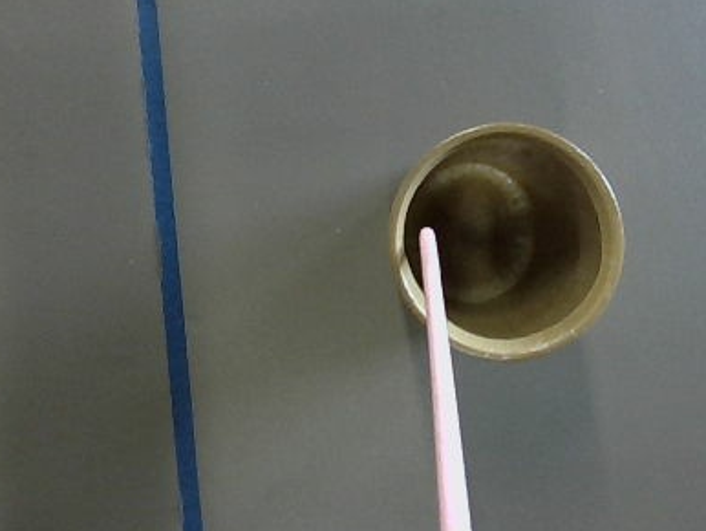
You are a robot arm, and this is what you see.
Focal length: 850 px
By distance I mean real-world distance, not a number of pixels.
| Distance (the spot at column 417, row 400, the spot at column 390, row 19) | 20 cm |
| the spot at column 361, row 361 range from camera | 44 cm |
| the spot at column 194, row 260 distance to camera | 44 cm |
